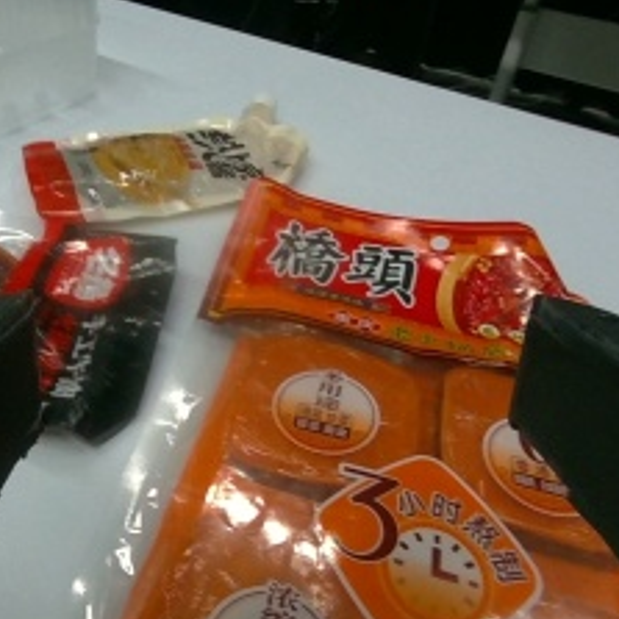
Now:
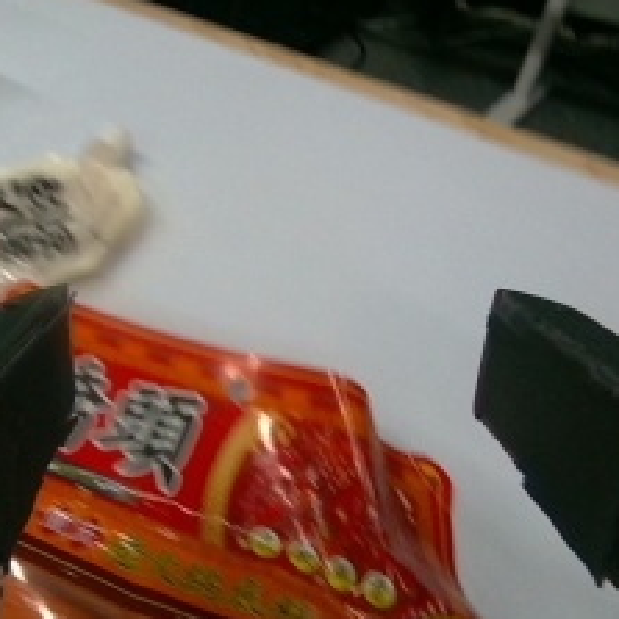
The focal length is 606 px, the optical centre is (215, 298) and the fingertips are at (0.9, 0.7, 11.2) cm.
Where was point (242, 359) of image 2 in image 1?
[438, 225]
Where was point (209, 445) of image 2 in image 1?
[428, 278]
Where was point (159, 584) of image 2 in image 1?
[432, 348]
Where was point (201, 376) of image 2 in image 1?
[409, 237]
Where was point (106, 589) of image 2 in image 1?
[397, 351]
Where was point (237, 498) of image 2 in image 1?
[459, 308]
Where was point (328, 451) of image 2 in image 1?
[522, 270]
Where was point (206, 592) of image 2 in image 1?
[465, 351]
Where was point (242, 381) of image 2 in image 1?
[441, 239]
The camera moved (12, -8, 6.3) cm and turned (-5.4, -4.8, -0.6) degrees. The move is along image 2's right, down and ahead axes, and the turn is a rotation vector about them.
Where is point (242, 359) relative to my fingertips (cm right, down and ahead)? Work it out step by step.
Match in image 1: (438, 225)
Lens distortion: small
Corrected for the turn = (438, 225) rotated by (5.4, 4.8, 0.6) degrees = (503, 165)
Shift in x = 503 - 242 = 261 px
Pixels from centre = 503 - 215 = 288 px
Depth = (focal length * move right - pixels from centre * move ahead) / shift = (606 * 12 - 288 * 6.3) / 261 = (7272 - 1814.4) / 261 = 5457.6 / 261 = 20.9 cm
Right of the camera = (x - centre x) * depth / focal length = (242 - 215) * 20.9 / 606 = 0.9 cm
Down from the camera = (y - centre y) * depth / focal length = (359 - 298) * 20.9 / 606 = 2.1 cm
Offset = (right, down, depth) - fingertips = (0.9, 2.1, 20.9) - (0.9, 0.7, 11.2) = (0.0, 1.4, 9.7) cm
Is that point where the fingertips would close? no
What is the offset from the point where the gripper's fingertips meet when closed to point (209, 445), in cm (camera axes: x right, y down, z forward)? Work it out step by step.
Match in image 1: (428, 278)
Lens distortion: small
Corrected for the turn = (428, 278) rotated by (5.4, 4.8, 0.6) degrees = (489, 221)
Shift in x = 489 - 209 = 280 px
Pixels from centre = 489 - 215 = 274 px
Depth = (focal length * move right - pixels from centre * move ahead) / shift = (606 * 12 - 274 * 6.3) / 280 = (7272 - 1726.2) / 280 = 5545.8 / 280 = 19.8 cm
Right of the camera = (x - centre x) * depth / focal length = (209 - 215) * 19.8 / 606 = -0.2 cm
Down from the camera = (y - centre y) * depth / focal length = (445 - 298) * 19.8 / 606 = 4.8 cm
Offset = (right, down, depth) - fingertips = (-0.2, 4.8, 19.8) - (0.9, 0.7, 11.2) = (-1.1, 4.1, 8.6) cm
Is that point where the fingertips would close? no
